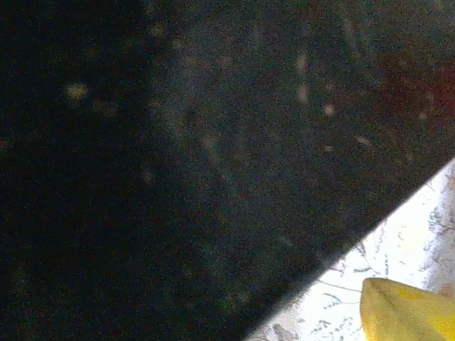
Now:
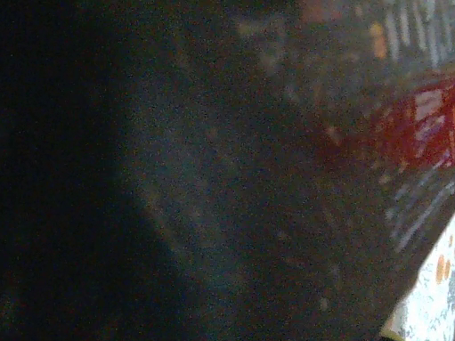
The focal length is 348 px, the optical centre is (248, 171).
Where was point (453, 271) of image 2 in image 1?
out of view
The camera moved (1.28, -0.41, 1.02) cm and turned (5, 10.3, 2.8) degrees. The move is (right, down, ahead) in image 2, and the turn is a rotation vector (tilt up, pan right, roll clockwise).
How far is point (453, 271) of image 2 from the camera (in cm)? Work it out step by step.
In image 1: out of view, so can't triangulate
Estimated depth ≈ 50.1 cm
